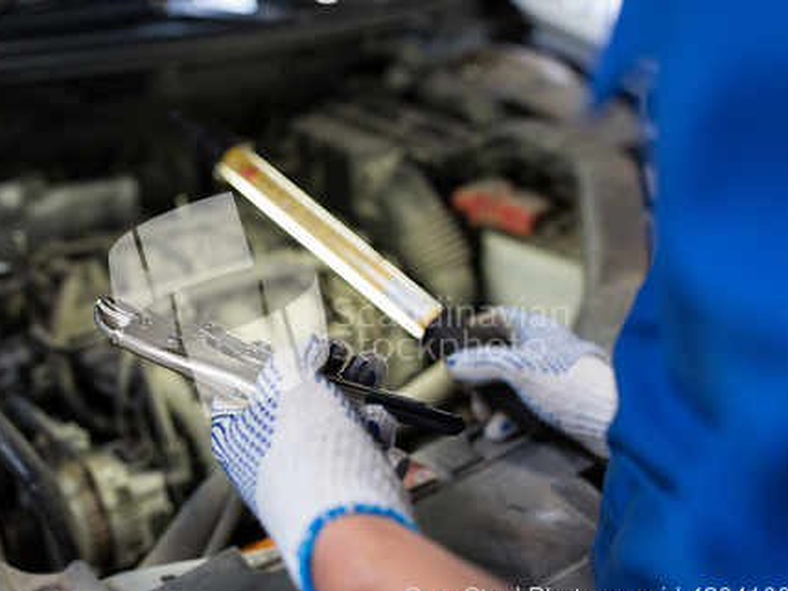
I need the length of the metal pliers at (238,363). 23 cm
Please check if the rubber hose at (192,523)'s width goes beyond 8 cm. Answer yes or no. no
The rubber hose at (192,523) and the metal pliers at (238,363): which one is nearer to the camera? the metal pliers
